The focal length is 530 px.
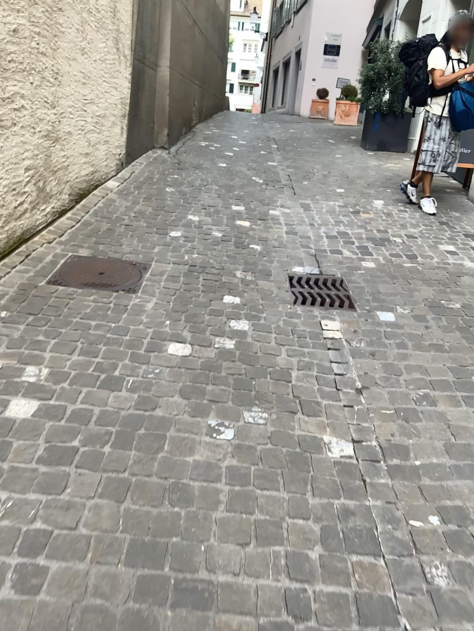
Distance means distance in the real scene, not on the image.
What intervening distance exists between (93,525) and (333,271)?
2.48 meters

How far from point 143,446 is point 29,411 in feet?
1.46

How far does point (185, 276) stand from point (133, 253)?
484 mm

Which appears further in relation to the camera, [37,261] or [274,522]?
[37,261]

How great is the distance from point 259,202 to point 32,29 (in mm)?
2382

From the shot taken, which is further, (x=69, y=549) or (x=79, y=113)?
(x=79, y=113)

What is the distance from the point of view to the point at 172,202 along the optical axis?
184 inches

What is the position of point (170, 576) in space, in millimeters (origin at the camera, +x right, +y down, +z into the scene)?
(-172, 705, 1389)

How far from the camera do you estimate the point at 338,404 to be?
7.22 feet

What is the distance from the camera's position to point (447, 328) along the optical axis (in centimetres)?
289

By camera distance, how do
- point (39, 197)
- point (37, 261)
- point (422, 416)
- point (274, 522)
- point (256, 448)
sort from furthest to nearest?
point (39, 197) → point (37, 261) → point (422, 416) → point (256, 448) → point (274, 522)

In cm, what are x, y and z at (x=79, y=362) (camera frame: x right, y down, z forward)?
(-66, 23, 223)

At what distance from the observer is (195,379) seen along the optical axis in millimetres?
2229

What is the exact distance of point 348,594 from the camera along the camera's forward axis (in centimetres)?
141

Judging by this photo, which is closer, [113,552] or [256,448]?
[113,552]

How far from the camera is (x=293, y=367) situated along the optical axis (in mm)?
2416

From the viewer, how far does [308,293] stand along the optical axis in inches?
126

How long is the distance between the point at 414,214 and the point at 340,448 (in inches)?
140

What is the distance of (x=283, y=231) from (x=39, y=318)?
222 cm

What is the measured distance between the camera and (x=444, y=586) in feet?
4.85

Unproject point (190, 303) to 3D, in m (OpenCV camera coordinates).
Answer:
(-0.25, -0.03, 2.88)

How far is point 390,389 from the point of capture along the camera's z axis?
2.33m

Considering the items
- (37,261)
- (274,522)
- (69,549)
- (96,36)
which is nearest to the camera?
(69,549)
